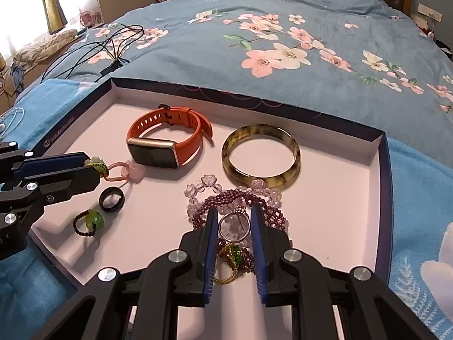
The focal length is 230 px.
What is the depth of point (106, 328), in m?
0.04
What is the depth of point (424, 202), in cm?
13.8
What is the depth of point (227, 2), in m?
0.76
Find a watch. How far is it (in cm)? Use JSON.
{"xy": [161, 153], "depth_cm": 16.8}
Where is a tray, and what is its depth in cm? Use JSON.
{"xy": [338, 207], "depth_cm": 15.0}
